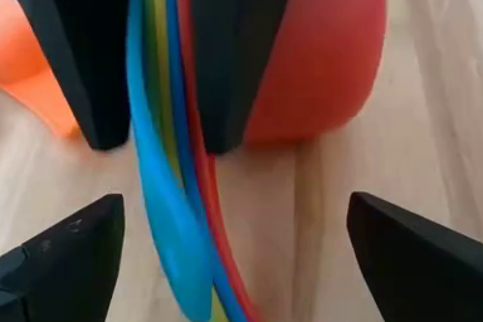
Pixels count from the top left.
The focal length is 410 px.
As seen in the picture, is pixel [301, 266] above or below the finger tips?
Pixel [301, 266] appears below the finger tips in the picture.
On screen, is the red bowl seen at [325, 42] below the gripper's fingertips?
No.
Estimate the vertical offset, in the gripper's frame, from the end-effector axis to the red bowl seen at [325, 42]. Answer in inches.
The gripper's vertical error to the red bowl seen at [325, 42], expressed in its own frame, is 1.8 in up.
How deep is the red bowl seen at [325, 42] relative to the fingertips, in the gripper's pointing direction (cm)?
Along the tool axis, the red bowl seen at [325, 42] sits beyond the tool tip by 1.0 cm.
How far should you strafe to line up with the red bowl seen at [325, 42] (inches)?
The left/right gap between the gripper fingers and the red bowl seen at [325, 42] measures 0.9 in to the right.
